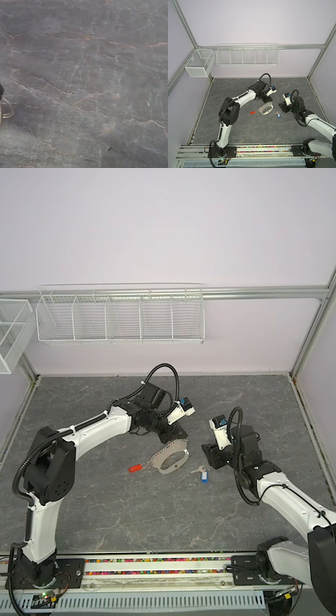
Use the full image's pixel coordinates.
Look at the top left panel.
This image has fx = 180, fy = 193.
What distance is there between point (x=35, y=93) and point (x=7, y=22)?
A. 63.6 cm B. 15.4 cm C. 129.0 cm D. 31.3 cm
B
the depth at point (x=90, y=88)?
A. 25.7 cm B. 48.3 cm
A
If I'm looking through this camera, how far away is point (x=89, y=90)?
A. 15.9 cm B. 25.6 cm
B
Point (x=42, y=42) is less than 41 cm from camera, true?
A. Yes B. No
A
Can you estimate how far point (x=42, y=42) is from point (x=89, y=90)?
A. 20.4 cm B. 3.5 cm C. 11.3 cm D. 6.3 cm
C
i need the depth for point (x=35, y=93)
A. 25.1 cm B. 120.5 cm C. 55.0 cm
A
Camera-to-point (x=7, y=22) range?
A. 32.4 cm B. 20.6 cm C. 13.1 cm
A
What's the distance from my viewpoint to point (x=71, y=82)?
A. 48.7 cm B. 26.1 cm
B
